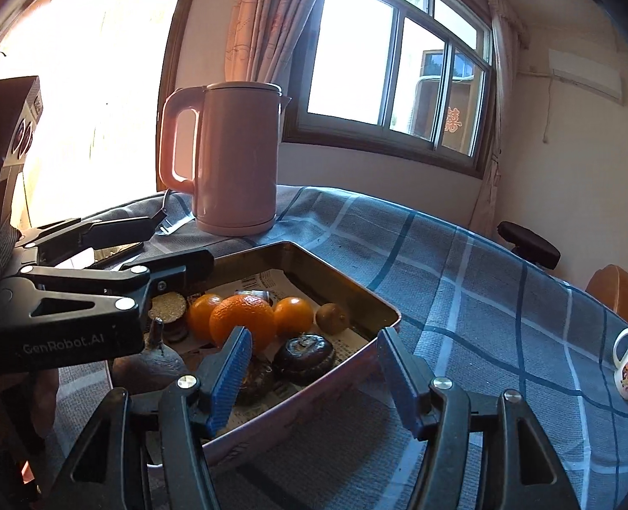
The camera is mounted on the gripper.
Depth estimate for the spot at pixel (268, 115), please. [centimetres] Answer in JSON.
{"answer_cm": 32.7}
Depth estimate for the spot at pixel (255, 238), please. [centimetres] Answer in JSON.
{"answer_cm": 37.0}
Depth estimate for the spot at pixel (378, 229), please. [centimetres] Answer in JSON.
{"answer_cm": 38.4}
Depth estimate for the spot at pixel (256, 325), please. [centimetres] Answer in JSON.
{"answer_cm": 15.8}
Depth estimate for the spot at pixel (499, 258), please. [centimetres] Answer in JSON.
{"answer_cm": 31.7}
